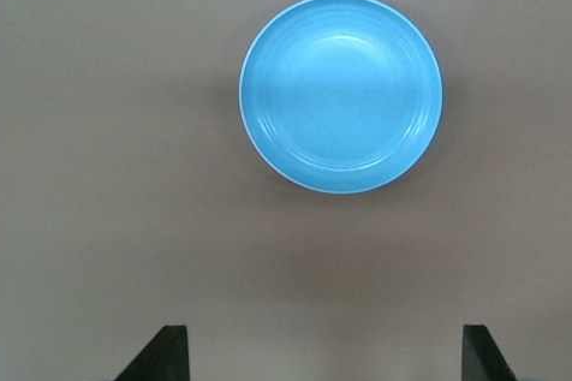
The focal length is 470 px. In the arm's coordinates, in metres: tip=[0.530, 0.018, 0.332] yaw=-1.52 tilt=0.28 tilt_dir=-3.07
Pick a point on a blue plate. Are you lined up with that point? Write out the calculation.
Blue plate: at (343, 90)
Where the gripper would land: (342, 103)
Error right in the image ≈ 0.001 m
Error up in the image ≈ 0.012 m
Image right, in the arm's axes = (cos(yaw), sin(yaw)) = (cos(-1.52), sin(-1.52)) = (0.051, -0.999)
Image up, in the arm's axes = (-sin(yaw), cos(yaw)) = (0.999, 0.051)
Move = error right × image right + error up × image up = 0.001 × (0.051, -0.999) + 0.012 × (0.999, 0.051) = (0.012, 0.000) m
Target = tip + move = (0.530, 0.018) + (0.012, 0.000) = (0.542, 0.018) m
Distance to move = √(0.012² + 0.000²) = 0.012 m
Lined up (within 0.02 m)? 0.012 < 0.02, so yes
